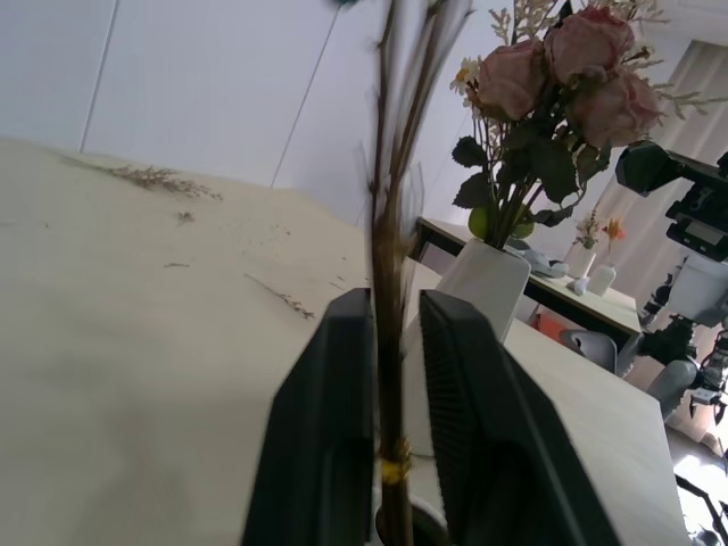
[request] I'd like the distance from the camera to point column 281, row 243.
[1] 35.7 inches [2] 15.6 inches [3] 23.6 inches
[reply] 3
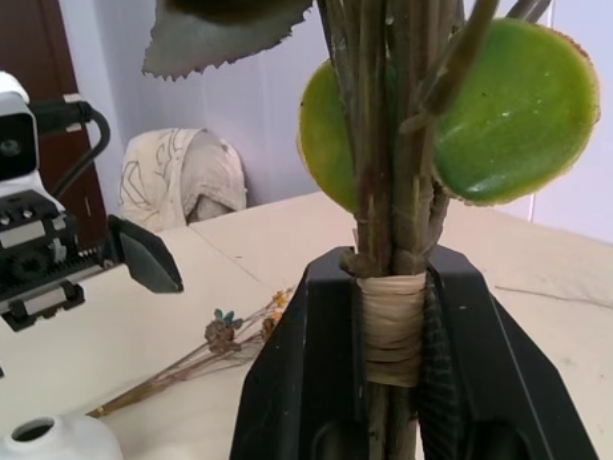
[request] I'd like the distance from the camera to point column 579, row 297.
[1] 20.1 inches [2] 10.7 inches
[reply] 1
